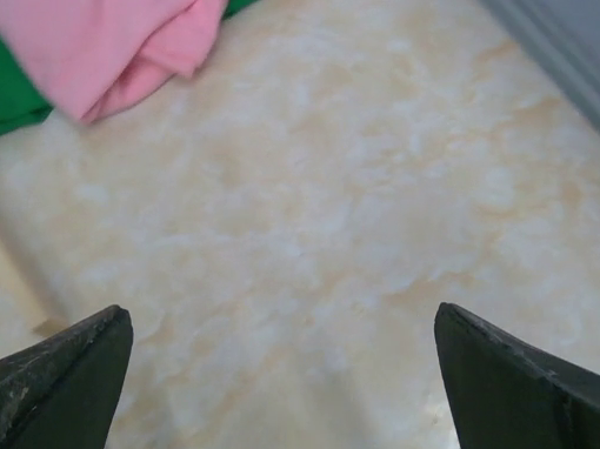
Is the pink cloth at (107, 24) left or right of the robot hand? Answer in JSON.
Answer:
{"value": "left"}
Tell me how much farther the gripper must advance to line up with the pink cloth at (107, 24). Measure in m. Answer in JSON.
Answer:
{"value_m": 0.255}
